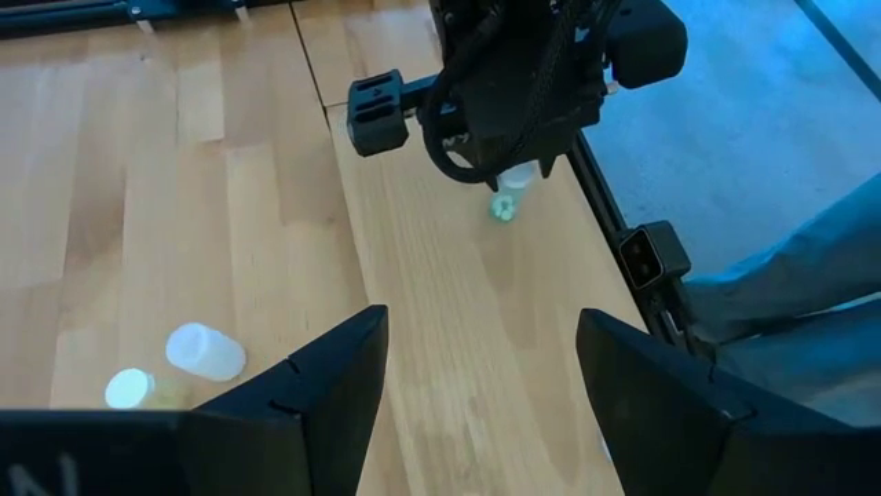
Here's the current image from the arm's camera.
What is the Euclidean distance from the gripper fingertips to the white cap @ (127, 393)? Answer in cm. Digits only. 29.1
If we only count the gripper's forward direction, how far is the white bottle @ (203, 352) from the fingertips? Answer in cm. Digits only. 16.4
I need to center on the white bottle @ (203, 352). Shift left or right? left
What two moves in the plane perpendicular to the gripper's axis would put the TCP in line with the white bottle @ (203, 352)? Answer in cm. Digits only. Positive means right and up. [-17.6, -11.2]
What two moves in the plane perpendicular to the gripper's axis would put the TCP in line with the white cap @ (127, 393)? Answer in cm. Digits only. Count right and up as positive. [-21.8, -13.0]
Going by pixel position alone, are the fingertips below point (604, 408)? no
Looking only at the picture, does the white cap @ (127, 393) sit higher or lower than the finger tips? lower
